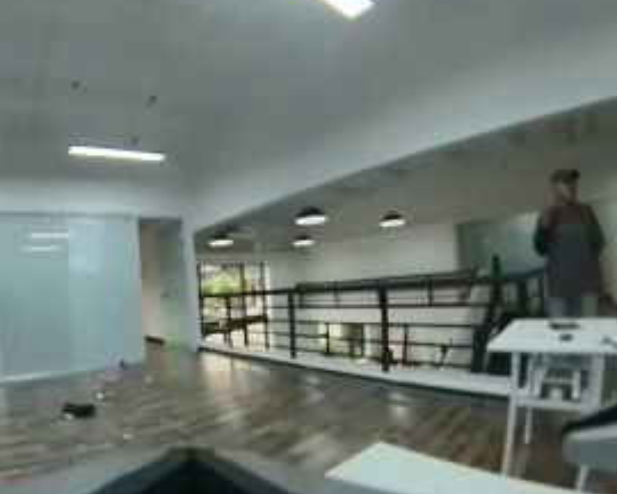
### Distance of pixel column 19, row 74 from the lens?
About 2478 millimeters from the camera.

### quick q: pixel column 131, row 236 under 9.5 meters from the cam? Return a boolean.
true

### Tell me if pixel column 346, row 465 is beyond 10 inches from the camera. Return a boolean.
true

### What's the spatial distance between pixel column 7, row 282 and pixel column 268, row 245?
Around 3933 millimeters.

